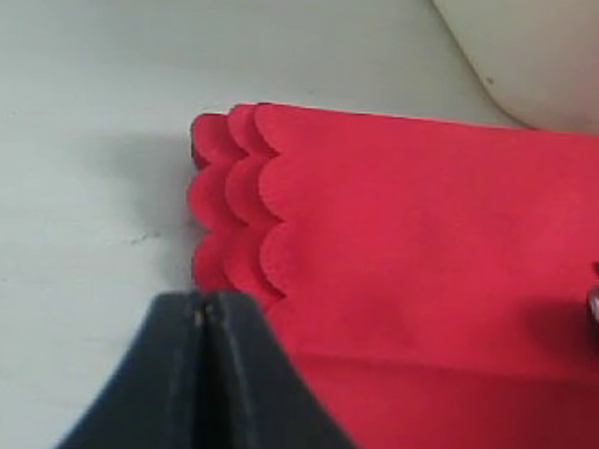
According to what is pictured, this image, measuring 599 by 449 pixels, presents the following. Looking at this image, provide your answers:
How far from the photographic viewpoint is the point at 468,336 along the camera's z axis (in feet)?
1.192

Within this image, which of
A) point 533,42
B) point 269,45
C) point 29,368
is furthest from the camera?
point 269,45

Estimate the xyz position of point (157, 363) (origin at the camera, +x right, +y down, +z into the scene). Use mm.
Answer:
(-15, 15, 96)

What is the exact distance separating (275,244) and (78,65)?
7.09 inches

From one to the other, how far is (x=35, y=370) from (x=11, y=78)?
0.637ft

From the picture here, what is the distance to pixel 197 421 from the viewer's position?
94 millimetres

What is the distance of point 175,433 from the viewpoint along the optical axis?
0.274ft

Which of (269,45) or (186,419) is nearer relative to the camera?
(186,419)

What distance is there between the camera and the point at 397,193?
402 mm

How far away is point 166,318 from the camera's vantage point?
107mm

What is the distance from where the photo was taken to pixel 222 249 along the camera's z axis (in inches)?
14.65

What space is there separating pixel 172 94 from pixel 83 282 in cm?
14.5

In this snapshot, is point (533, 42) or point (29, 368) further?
point (533, 42)

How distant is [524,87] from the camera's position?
1.575 feet

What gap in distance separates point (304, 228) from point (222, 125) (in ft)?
0.228

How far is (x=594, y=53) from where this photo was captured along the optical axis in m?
0.447

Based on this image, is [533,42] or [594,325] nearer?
[594,325]

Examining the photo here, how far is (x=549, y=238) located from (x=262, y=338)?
32.9 centimetres

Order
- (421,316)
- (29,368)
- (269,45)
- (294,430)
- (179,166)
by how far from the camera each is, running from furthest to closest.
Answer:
(269,45) > (179,166) > (421,316) > (29,368) > (294,430)

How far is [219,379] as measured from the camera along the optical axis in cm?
9.6

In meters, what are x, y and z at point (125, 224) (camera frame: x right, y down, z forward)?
(-0.077, 0.000, 0.388)

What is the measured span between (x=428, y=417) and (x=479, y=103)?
0.228 metres

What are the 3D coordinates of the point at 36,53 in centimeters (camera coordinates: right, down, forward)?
(-14.7, -9.5, 47.9)
